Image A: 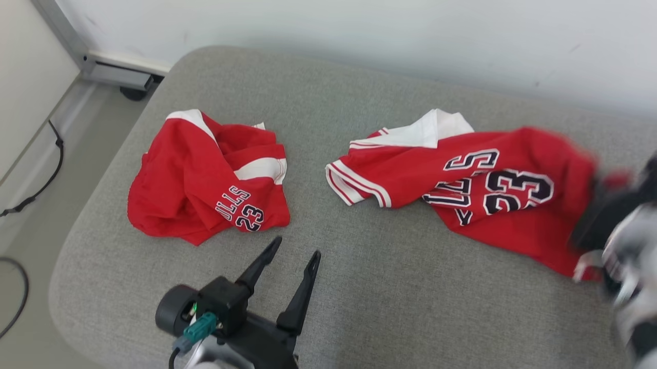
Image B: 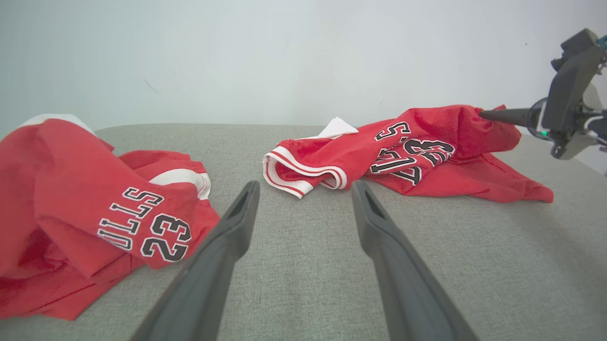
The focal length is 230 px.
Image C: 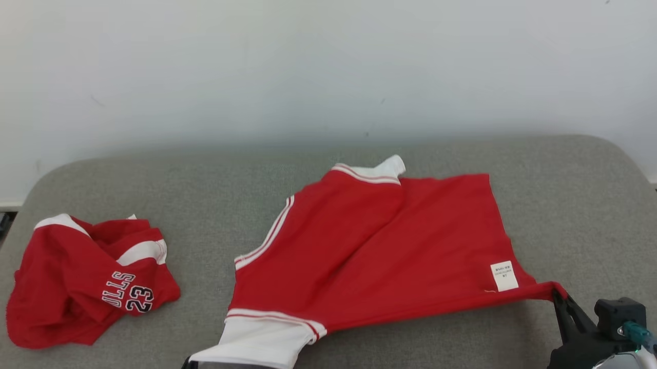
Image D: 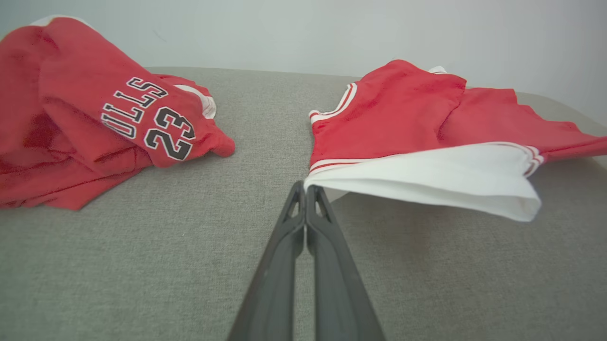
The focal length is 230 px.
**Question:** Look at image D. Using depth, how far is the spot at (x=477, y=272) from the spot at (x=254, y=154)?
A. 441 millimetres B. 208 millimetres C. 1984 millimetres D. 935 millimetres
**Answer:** B

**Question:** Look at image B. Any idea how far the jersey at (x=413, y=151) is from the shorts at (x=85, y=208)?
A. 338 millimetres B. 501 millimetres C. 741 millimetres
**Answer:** A

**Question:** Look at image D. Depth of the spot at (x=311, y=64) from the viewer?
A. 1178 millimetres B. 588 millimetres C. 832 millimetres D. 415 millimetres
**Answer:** B

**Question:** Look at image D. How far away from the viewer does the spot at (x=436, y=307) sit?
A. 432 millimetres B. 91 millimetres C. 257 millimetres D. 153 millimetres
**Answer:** D

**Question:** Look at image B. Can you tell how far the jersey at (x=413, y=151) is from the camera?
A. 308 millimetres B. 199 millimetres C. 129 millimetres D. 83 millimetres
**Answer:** A

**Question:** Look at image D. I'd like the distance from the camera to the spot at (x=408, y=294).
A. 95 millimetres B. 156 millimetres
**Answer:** B

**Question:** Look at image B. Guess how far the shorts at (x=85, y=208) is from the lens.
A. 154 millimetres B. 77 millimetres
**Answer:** A

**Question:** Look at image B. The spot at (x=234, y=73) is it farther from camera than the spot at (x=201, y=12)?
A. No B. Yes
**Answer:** B

